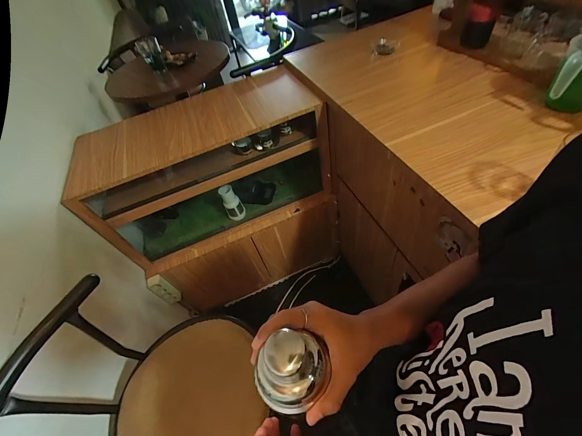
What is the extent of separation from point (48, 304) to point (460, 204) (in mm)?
943

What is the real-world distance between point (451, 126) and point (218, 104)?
0.855 m

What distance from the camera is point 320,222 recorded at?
1335 millimetres

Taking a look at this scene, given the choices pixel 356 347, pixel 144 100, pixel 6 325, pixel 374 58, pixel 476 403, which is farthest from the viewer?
pixel 144 100

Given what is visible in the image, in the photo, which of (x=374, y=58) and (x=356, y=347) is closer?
(x=356, y=347)

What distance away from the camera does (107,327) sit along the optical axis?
32.58 inches

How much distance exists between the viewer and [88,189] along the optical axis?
886 millimetres

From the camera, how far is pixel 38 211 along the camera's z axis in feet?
2.723

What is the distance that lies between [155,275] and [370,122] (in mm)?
1027

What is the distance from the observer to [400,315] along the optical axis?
33.2 cm

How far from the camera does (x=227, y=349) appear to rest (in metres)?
0.666

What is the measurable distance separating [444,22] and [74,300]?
5.502ft

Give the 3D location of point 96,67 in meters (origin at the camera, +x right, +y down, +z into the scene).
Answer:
(-1.179, -0.911, 1.637)

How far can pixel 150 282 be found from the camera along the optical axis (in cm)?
115.5

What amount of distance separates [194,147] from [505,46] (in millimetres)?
1053

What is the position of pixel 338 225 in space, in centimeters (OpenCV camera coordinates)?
(24.2, 4.1, 138.1)

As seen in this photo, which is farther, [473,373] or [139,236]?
[139,236]

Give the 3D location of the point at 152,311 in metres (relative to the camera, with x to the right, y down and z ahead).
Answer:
(-0.568, 0.384, 1.113)

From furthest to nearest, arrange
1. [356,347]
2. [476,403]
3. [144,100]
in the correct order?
[144,100] > [356,347] > [476,403]

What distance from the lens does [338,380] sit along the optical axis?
0.913 ft

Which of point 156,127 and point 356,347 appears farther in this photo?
point 156,127

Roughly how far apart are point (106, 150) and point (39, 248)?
1.402ft

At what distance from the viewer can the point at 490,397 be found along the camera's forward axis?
18.9 cm
